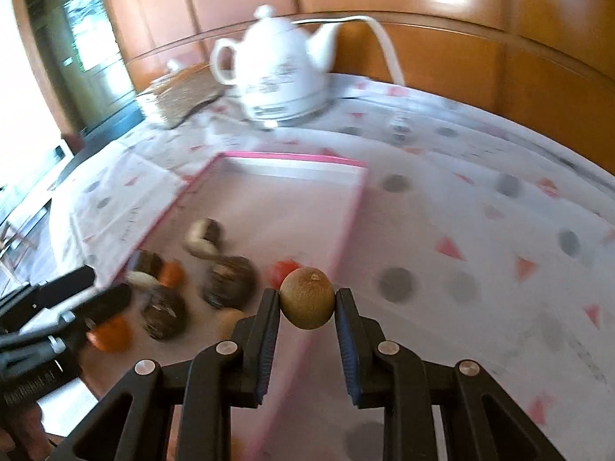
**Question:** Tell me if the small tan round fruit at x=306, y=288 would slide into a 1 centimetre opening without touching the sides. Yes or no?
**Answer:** No

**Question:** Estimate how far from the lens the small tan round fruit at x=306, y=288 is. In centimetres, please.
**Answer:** 11.3 centimetres

